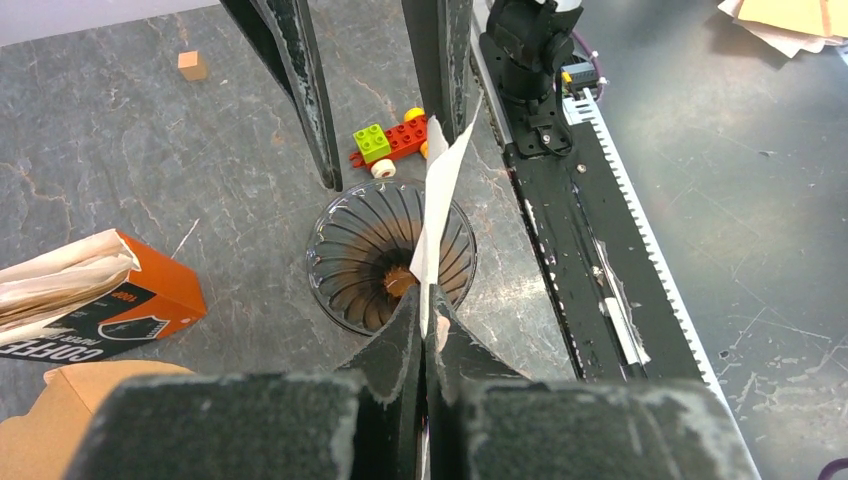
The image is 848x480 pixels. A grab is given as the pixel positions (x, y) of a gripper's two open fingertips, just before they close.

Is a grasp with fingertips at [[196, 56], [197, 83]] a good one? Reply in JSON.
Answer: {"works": true}

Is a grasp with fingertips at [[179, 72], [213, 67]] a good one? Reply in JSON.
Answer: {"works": true}

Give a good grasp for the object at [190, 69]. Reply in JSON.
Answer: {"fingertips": [[173, 77], [219, 69]]}

